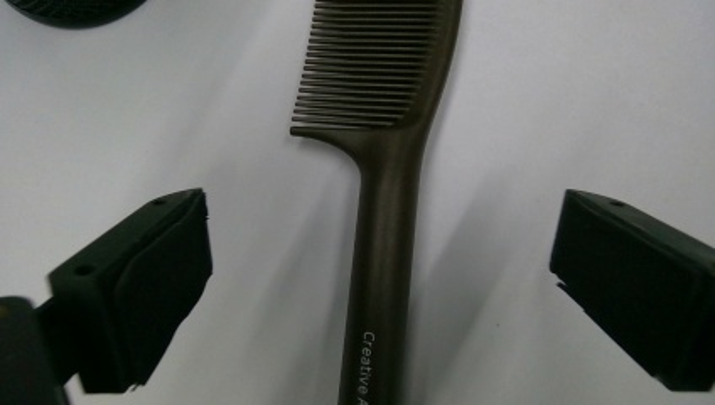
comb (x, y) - (383, 169)
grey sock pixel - can't see any grey sock
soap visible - no
